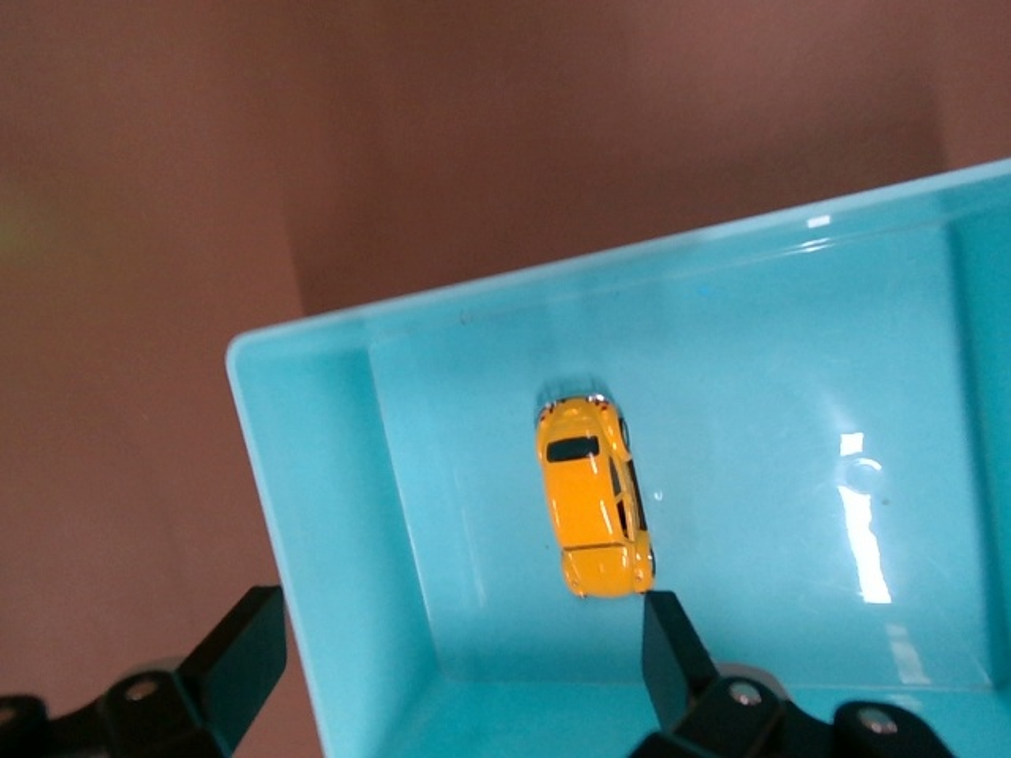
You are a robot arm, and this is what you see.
* **the car end-to-end length (mm):** 103
* **the car physical width (mm):** 45
* **distance camera to the bin (mm):** 291
* **camera-to-car distance (mm):** 298
* **the bin at pixel (300, 506) ↔ the car at pixel (596, 496) distance (mm):** 142
